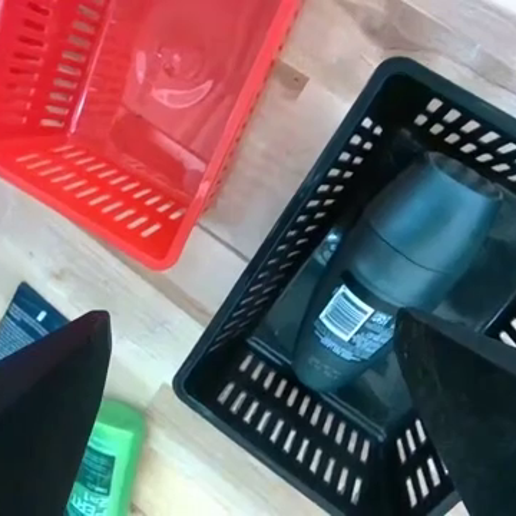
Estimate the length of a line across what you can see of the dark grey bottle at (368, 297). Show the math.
True span ~ 11.2 cm
Edge pixels: (303, 380), (470, 171)
Span in the image = sqrt((470 - 303)**2 + (380 - 171)**2) = 268 px
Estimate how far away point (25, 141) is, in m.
0.23
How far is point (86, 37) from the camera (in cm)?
22.7
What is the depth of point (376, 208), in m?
0.18
